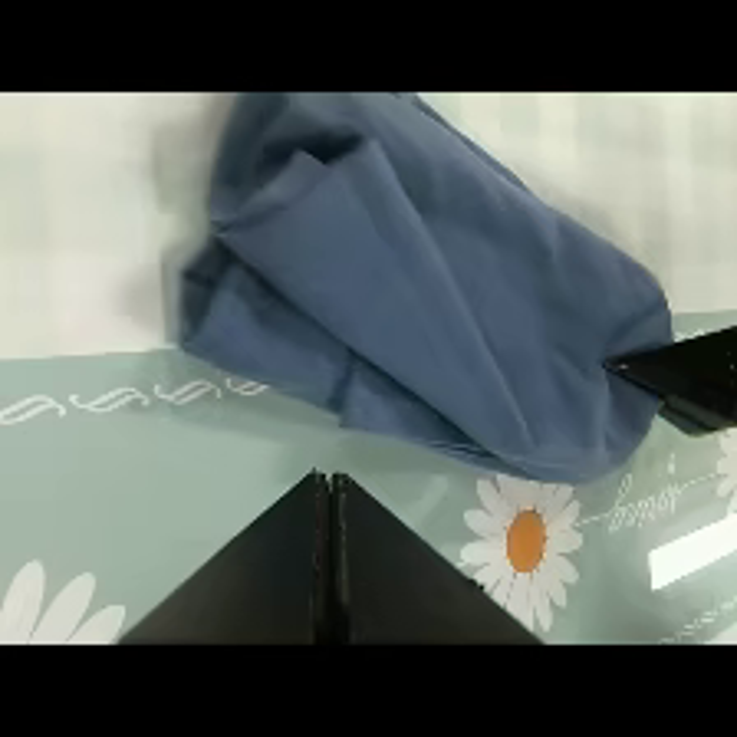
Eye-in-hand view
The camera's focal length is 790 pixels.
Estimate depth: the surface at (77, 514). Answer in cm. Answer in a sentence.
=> From the lens, the surface at (77, 514) is about 30.1 centimetres away.
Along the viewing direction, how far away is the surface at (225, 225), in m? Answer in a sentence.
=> From where the picture was taken, the surface at (225, 225) is about 0.333 metres away.
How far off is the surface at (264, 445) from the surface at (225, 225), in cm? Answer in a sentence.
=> The vector from the surface at (225, 225) to the surface at (264, 445) has a length of 9.8 centimetres.
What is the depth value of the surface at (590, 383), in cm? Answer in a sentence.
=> Looking through the camera, the surface at (590, 383) is about 47.6 centimetres away.
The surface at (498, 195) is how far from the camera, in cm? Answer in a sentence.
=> The surface at (498, 195) appears at a camera distance of 40.8 centimetres.
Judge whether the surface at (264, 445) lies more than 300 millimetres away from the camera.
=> yep
